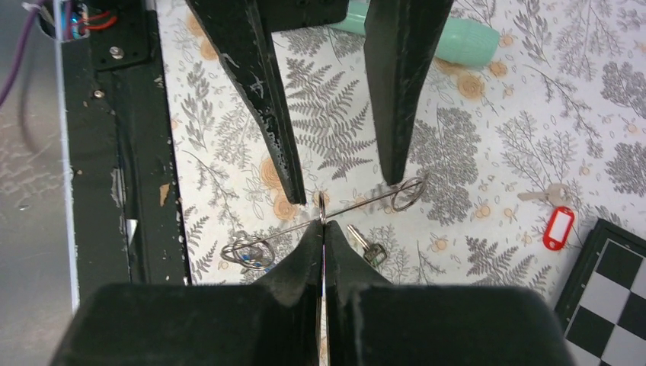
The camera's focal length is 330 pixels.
Please determine whether the mint-green tube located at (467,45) exceeds 20 cm in straight-line distance from the gripper's fingertips. True or false?

true

is the gripper left of the red-tagged key? True or false?

true

